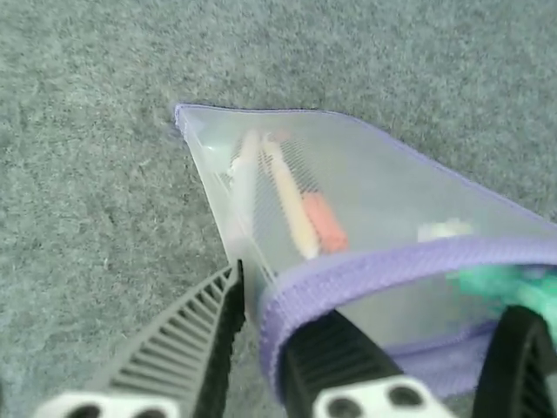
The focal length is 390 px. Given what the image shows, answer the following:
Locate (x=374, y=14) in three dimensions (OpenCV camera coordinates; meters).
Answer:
(0.079, -0.156, 0.317)

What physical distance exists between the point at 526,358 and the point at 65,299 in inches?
9.56

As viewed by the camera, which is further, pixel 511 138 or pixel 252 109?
pixel 511 138

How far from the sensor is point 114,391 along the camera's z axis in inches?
3.08

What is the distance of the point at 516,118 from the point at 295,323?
0.35 m

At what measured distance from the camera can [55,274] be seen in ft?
0.80

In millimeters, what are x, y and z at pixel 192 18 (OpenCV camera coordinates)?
(-59, -133, 276)

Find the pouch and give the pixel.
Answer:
(375,200)

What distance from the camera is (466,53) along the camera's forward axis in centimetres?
34.0

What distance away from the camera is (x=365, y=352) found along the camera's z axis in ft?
0.29

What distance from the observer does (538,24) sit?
0.36 meters

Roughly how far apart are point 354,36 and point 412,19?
0.06m

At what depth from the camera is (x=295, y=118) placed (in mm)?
283

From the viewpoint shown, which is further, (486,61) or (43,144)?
(486,61)

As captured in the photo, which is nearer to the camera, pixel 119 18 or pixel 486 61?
pixel 119 18

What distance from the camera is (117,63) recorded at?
0.856ft

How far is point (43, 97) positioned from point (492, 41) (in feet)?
1.18

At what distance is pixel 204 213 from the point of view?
27.1 cm
